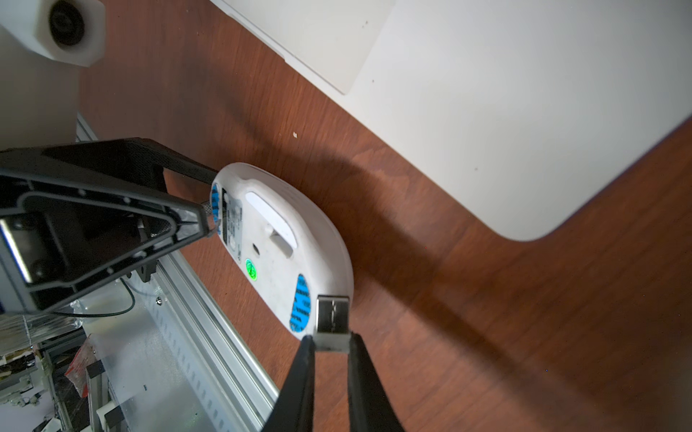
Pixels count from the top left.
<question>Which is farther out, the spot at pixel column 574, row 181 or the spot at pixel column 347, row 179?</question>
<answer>The spot at pixel column 347, row 179.</answer>
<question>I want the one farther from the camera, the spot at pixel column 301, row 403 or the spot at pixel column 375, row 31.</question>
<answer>The spot at pixel column 375, row 31.</answer>
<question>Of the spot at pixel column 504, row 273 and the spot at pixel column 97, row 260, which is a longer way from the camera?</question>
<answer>The spot at pixel column 97, row 260.</answer>
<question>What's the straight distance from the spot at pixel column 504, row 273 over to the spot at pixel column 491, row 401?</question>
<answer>2.1 inches.</answer>
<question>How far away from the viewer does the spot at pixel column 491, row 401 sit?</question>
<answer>4.0 inches.</answer>
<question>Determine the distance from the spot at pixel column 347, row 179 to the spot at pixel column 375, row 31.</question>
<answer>2.3 inches.</answer>
